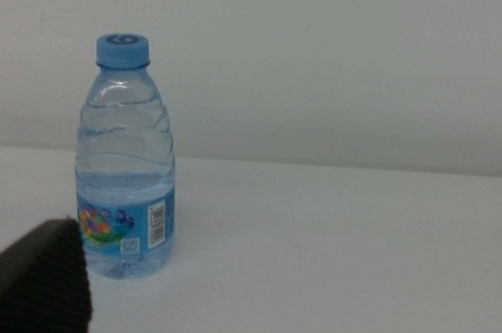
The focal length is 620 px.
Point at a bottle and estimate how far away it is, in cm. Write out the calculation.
Location: (123, 139)
Endpoints: (125, 33), (125, 277)
Size in the image = 277 - 33 = 244 px
True size ≈ 16.7 cm
Distance from the camera = focal length * true size / size in the image = 620 * 16.7 / 244 = 42.4 cm
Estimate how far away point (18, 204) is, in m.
0.506
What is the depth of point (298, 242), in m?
0.497
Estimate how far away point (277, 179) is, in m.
0.595
